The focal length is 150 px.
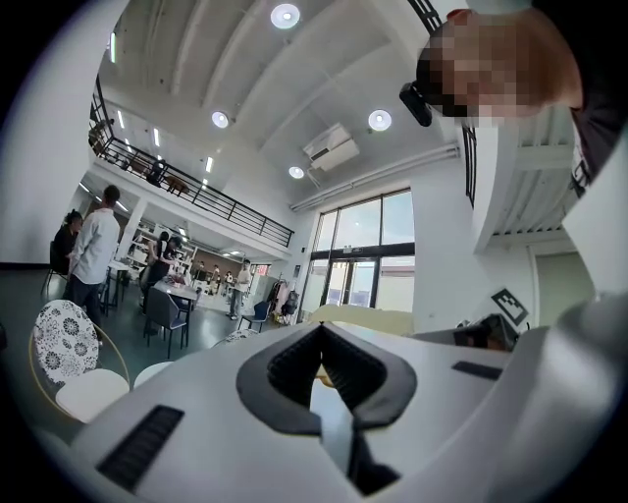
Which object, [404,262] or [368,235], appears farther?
[368,235]

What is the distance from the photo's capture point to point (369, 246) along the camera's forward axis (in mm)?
4008

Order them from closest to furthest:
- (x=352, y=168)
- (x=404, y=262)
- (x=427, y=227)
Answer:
(x=427, y=227) → (x=404, y=262) → (x=352, y=168)

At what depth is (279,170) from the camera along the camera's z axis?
5713 millimetres

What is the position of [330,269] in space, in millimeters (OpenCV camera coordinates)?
(465, 616, 4728)

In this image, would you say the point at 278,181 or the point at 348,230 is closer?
the point at 348,230

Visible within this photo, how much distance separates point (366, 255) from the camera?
3.95 meters

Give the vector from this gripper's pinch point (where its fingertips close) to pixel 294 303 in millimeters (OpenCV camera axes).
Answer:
(-640, 1540, 4220)

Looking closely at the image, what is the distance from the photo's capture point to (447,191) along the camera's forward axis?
2.59 m

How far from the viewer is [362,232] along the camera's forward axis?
14.186 feet

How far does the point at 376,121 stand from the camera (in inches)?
100.30

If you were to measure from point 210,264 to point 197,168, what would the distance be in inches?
174.19

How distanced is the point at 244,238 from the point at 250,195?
1.73m

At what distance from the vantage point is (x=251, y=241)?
16.363 feet

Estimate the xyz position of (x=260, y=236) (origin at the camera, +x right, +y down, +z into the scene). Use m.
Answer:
(-1.992, -0.517, 5.155)

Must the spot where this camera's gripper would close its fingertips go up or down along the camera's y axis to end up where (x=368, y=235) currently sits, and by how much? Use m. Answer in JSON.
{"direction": "up", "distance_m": 0.497}

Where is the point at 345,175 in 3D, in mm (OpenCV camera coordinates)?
(1065, -2662, 4867)

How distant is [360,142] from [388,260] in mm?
3608

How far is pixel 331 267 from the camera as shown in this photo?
474.1cm

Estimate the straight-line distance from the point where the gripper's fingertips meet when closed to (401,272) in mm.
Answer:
3749

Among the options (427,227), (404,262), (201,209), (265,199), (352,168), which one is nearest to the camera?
(427,227)

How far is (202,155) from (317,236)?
559.1 cm

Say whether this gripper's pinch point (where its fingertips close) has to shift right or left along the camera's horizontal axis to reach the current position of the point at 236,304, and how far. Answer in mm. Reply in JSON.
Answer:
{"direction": "left", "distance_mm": 2215}

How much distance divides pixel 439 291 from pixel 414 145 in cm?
401.1

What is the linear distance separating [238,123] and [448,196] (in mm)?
6385

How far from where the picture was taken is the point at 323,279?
4.76m

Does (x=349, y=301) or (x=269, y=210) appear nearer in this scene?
(x=349, y=301)
